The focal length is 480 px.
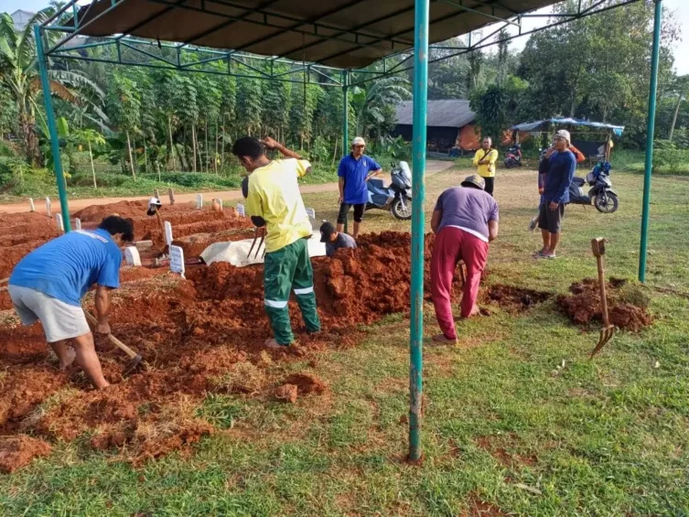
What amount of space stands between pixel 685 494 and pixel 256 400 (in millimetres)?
2590

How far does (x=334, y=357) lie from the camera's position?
417 centimetres

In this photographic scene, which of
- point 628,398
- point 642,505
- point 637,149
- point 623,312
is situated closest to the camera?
point 642,505

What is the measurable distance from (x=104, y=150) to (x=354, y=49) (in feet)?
45.1

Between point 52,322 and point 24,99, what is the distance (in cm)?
1589

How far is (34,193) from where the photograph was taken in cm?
1494

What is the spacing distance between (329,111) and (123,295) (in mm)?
18727

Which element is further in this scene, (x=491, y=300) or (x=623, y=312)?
(x=491, y=300)

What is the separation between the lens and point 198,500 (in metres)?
2.52

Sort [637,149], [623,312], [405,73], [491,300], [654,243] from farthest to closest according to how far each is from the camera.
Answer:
[405,73] → [637,149] → [654,243] → [491,300] → [623,312]

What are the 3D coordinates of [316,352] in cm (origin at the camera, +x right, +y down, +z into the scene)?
(-25, 82, 423)

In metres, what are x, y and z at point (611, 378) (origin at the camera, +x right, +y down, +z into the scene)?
(2.03, 0.91, 3.69)

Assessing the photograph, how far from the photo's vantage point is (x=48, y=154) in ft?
55.9

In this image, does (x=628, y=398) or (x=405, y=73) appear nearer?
(x=628, y=398)

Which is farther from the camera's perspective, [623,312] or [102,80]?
[102,80]

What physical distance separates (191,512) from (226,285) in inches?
136

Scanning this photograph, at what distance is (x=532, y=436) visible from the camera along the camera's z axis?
2.99m

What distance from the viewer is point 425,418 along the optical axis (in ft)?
10.6

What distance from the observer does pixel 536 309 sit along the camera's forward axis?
5088 millimetres

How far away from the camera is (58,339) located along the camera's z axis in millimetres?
3350

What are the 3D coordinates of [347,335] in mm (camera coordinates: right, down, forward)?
(26, 730, 4602)

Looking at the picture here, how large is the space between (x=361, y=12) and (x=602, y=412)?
540cm

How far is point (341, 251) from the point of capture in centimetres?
594
